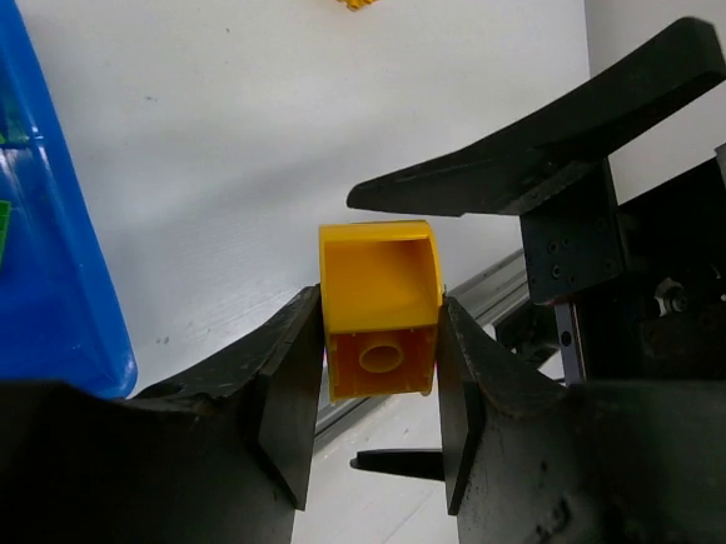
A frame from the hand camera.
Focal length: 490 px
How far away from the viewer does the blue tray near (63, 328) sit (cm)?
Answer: about 28.4 centimeters
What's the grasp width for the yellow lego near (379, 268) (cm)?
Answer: about 3.2 centimeters
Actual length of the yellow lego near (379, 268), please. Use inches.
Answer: about 2.1 inches
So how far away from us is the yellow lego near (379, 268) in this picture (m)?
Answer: about 0.136 meters
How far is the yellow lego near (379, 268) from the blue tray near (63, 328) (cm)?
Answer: about 24.5 centimeters
